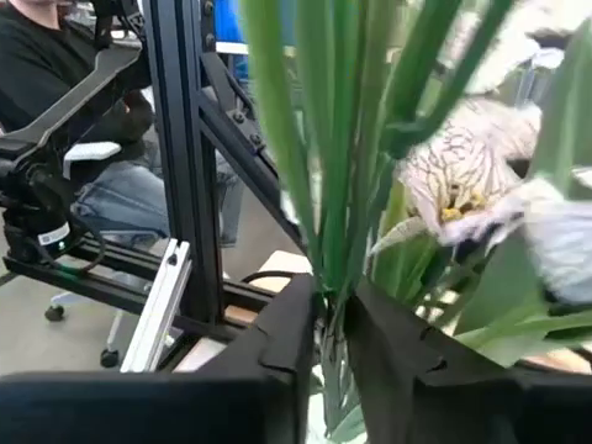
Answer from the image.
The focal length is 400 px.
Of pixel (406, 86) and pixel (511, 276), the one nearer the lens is pixel (406, 86).
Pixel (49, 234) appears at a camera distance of 463 millimetres.
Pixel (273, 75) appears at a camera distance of 77 millimetres.
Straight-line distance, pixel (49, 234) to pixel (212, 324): 238 millimetres.
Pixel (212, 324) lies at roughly 390 millimetres from the camera.
